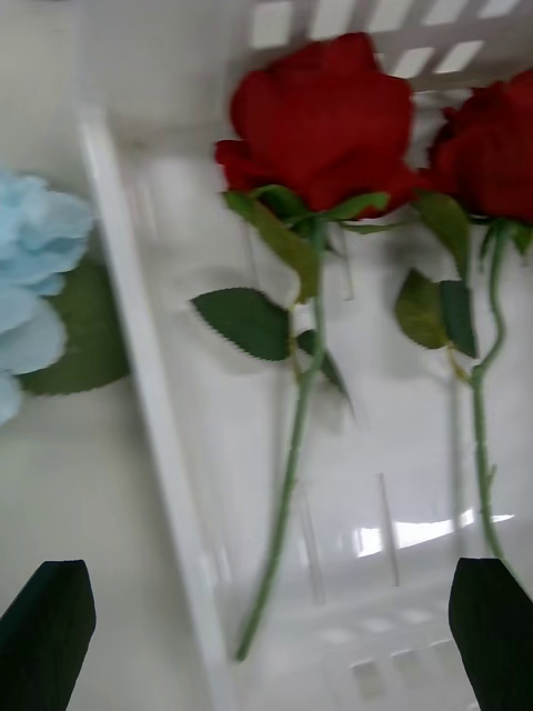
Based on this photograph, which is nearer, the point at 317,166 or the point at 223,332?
the point at 317,166

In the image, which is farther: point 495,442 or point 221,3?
point 495,442

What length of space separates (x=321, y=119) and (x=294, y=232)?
50 millimetres

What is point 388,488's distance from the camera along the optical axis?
0.256m

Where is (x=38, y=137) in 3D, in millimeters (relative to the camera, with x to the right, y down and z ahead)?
(-118, -117, 230)

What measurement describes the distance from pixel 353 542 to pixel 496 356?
138 mm

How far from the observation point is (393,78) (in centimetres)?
16.5

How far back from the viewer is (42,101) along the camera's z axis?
0.228 meters

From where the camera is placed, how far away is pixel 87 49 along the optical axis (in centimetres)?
16.5

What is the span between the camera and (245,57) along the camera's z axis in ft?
0.574

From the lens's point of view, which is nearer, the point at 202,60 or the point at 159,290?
the point at 202,60

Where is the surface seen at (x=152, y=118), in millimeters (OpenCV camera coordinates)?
(-52, -115, 209)

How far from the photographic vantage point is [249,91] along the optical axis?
178 millimetres

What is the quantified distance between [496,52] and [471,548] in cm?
26.9

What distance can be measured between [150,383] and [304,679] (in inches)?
7.76

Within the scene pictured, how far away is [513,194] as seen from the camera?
19.5 cm

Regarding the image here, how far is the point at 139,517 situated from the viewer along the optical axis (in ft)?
0.839
